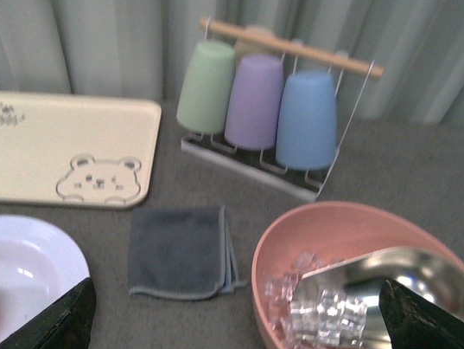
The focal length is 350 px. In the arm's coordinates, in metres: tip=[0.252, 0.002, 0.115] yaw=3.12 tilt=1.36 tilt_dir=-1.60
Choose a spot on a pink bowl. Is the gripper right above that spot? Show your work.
Pink bowl: at (284, 258)
Going straight down, the gripper lands: below the image
Error right in the image ≈ 0.088 m
Error up in the image ≈ 0.177 m
Image right, in the arm's axes = (cos(yaw), sin(yaw)) = (cos(3.12), sin(3.12)) = (-1.000, 0.022)
Image up, in the arm's axes = (-sin(yaw), cos(yaw)) = (-0.022, -1.000)
Move = error right × image right + error up × image up = 0.088 × (-1.000, 0.022) + 0.177 × (-0.022, -1.000) = (-0.092, -0.175) m
New position = tip + move = (0.252, 0.002) + (-0.092, -0.175) = (0.160, -0.173) m
Distance to move = √((-0.092)² + (-0.175)²) = 0.198 m
Lined up (within 0.02 m)? 0.198 ≥ 0.02, so no
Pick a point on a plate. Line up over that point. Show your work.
Plate: at (22, 258)
Going straight down, the gripper lands: below the image
Error right in the image ≈ -0.201 m
Error up in the image ≈ 0.186 m
Image right, in the arm's axes = (cos(yaw), sin(yaw)) = (cos(3.12), sin(3.12)) = (-1.000, 0.022)
Image up, in the arm's axes = (-sin(yaw), cos(yaw)) = (-0.022, -1.000)
Move = error right × image right + error up × image up = -0.201 × (-1.000, 0.022) + 0.186 × (-0.022, -1.000) = (0.197, -0.190) m
New position = tip + move = (0.252, 0.002) + (0.197, -0.190) = (0.449, -0.188) m
Distance to move = √(0.197² + (-0.190)²) = 0.274 m
Lined up before the move (within 0.02 m)? 0.274 ≥ 0.02, so no
